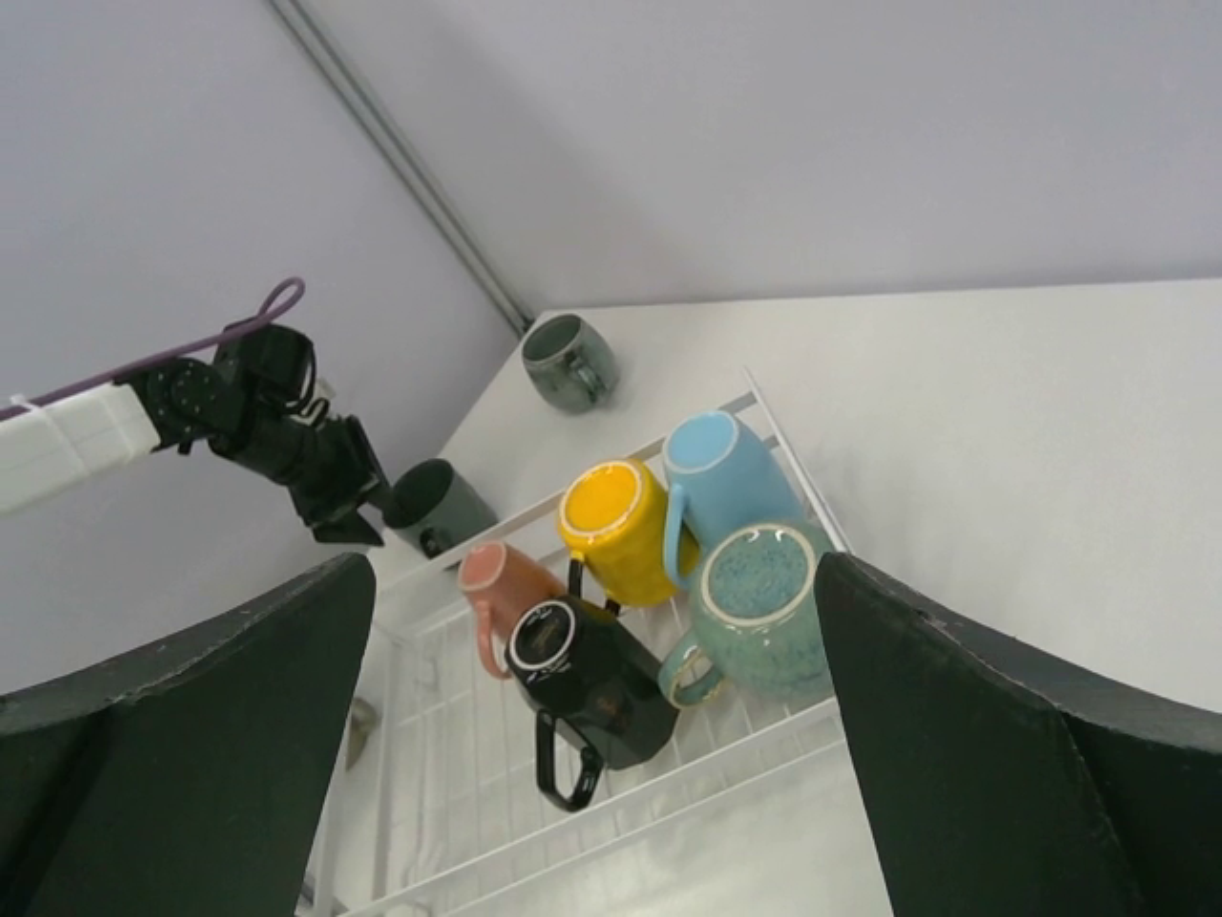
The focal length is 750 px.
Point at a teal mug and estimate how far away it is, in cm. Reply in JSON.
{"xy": [757, 631], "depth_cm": 42.0}
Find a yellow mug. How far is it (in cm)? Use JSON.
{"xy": [613, 511], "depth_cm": 53.7}
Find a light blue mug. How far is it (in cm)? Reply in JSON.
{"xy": [728, 482], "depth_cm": 49.9}
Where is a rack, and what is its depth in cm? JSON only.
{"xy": [443, 822], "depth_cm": 58.9}
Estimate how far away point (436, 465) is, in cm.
77.0
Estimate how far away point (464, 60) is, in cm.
77.3
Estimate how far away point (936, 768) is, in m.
0.097
